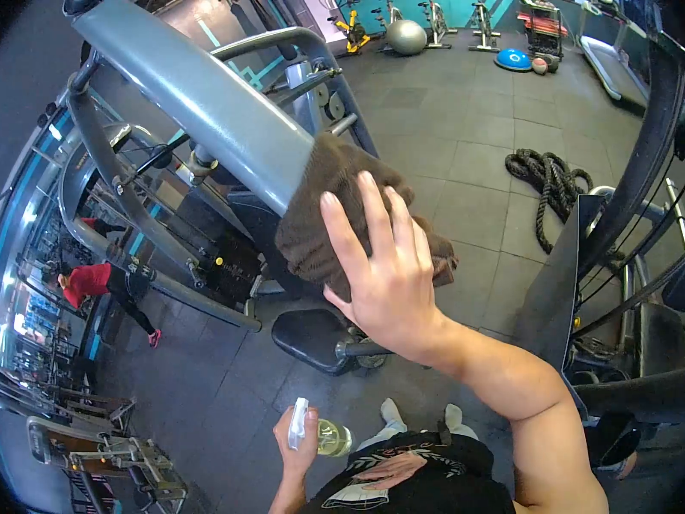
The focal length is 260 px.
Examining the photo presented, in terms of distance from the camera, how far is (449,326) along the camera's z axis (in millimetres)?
240

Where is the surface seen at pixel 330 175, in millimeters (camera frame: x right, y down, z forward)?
(-11, -71, 224)

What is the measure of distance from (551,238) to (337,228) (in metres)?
1.66

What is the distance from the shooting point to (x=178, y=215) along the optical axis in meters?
1.39

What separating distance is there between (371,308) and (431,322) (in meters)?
0.06

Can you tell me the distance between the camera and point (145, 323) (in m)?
2.11

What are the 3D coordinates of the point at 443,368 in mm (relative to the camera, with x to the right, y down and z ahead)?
(99, 109, 229)

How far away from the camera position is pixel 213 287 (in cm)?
158.5

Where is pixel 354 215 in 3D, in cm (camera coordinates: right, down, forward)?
(1.0, -3.4, 22.0)

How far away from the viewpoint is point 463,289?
143.7 centimetres

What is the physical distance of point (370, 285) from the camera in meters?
0.21

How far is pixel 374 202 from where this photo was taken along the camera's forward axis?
0.22m

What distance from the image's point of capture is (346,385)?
4.480 feet

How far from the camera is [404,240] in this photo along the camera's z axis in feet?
0.74
